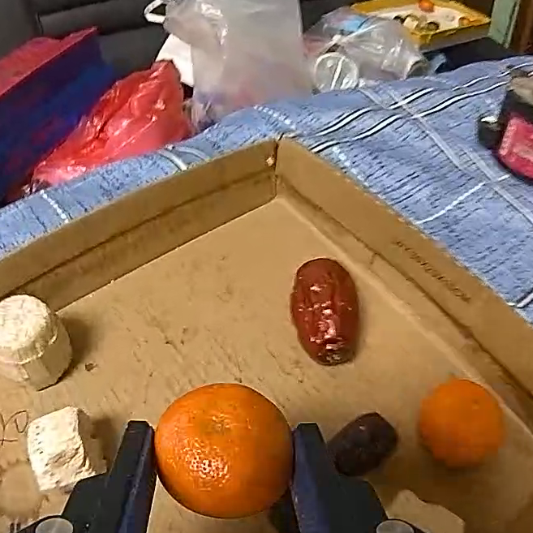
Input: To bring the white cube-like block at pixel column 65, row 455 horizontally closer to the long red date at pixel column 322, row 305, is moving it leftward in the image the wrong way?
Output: yes
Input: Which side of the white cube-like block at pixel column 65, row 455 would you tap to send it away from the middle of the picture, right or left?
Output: right
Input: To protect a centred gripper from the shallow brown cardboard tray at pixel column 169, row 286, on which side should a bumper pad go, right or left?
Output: left
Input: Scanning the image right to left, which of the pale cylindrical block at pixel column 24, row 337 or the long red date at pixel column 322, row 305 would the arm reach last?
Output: the pale cylindrical block
